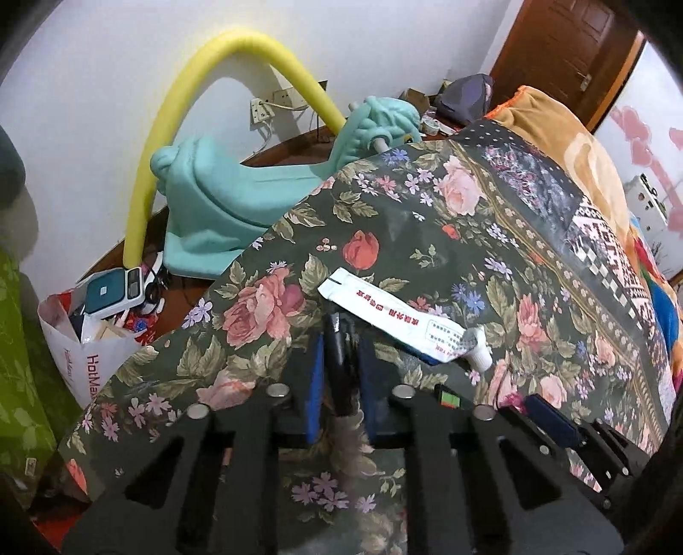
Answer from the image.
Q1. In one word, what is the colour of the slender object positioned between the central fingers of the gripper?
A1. Black

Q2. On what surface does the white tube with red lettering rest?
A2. On a floral-patterned cloth

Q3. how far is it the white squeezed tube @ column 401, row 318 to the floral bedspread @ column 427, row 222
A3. 92mm

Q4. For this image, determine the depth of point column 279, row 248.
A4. 181mm

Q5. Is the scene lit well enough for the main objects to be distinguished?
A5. Yes, the scene is lit well enough for the main objects to be seen clearly.

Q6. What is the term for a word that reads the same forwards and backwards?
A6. A word that reads the same in both directions is called a palindrome.

